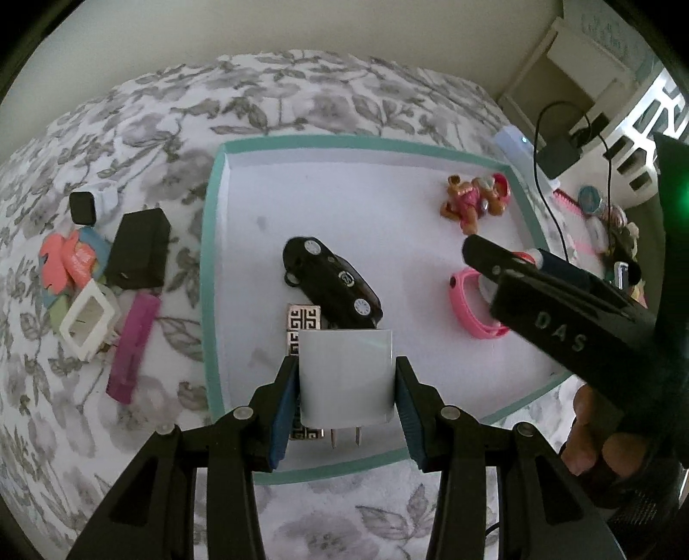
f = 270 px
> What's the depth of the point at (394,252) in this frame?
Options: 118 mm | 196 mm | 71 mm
196 mm
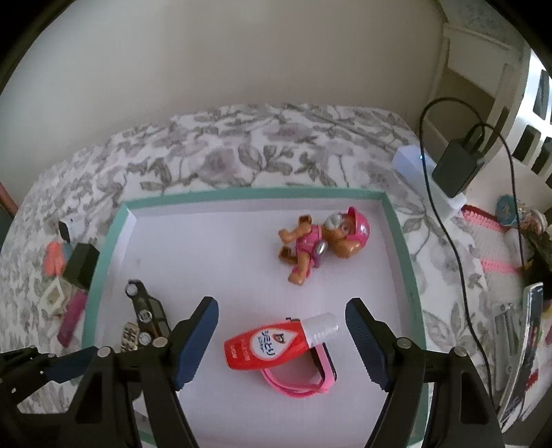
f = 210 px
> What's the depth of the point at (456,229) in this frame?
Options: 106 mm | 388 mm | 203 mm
203 mm
